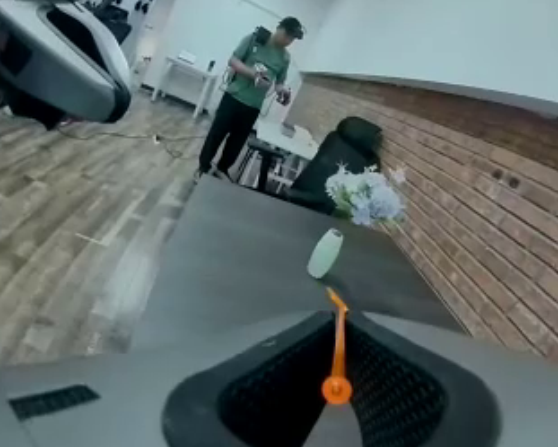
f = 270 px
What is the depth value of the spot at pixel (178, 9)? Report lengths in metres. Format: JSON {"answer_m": 3.64}
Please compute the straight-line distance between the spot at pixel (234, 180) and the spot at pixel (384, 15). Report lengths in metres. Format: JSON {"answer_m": 2.00}
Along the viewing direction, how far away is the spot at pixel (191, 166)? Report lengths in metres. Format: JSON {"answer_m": 2.70}
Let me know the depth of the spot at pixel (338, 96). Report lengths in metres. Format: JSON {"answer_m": 2.31}
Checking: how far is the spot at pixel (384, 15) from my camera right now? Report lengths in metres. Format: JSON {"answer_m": 1.50}
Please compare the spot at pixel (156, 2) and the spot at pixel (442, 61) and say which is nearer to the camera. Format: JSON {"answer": "spot at pixel (442, 61)"}
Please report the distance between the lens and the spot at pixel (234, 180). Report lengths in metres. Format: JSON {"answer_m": 2.72}
